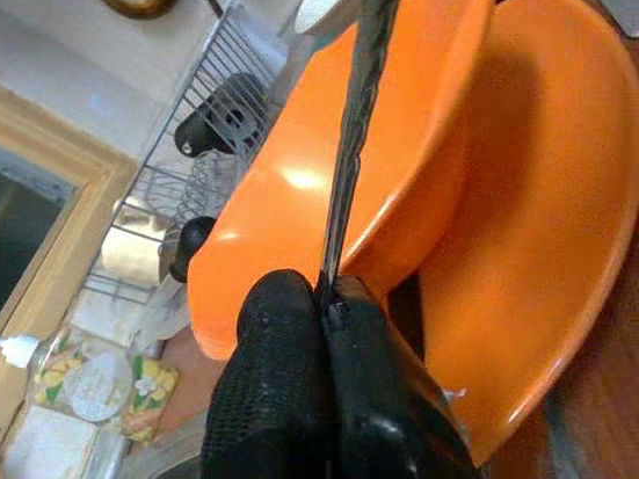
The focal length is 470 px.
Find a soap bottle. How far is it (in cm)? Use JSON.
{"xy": [84, 377], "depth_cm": 42.2}
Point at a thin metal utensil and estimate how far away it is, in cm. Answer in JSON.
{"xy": [375, 62], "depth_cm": 6.8}
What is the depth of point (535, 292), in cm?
13.7
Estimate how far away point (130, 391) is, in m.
0.435
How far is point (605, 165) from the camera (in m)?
0.131
